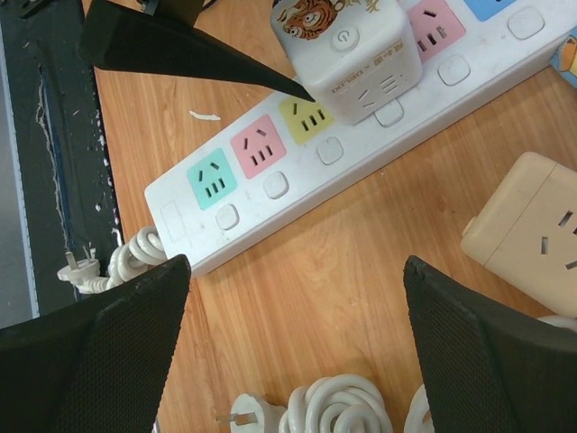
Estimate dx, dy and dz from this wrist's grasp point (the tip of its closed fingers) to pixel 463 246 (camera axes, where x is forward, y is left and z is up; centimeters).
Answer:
(3.3, -8.2, 0.4)

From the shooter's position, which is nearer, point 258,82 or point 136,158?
point 258,82

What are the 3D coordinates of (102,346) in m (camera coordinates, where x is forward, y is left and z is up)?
(0.090, 0.042, -0.030)

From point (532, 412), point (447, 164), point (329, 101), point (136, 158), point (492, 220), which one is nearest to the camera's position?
point (532, 412)

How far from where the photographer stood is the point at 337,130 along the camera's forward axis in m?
0.24

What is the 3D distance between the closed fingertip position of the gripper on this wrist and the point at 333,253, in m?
0.12

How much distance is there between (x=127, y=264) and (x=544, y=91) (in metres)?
0.31

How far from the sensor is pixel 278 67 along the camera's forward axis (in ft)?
0.98

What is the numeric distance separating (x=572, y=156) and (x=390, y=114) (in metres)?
0.10

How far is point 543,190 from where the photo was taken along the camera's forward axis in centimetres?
16.4

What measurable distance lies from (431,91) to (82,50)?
0.17 meters

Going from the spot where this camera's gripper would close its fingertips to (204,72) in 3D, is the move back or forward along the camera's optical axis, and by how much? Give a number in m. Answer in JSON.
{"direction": "forward", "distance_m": 0.024}

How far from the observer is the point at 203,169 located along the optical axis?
11.09 inches

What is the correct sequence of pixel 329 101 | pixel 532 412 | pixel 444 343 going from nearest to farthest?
pixel 532 412 < pixel 444 343 < pixel 329 101

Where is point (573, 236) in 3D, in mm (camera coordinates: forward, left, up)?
(157, -121, -9)

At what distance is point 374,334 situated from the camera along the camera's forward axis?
0.25m

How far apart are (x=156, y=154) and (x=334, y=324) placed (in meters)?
0.21

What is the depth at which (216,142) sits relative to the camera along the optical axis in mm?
280

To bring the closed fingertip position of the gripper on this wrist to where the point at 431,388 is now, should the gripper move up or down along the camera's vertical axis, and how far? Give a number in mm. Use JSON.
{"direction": "down", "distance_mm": 33}

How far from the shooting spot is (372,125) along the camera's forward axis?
0.753 feet

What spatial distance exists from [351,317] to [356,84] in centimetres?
14.7

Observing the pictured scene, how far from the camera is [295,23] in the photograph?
0.19m

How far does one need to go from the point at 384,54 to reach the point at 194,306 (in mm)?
232

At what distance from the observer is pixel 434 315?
0.360 feet

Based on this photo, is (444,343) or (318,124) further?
(318,124)

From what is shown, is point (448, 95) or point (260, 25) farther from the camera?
point (260, 25)

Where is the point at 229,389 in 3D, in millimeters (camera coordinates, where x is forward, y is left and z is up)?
(291, 43, -128)
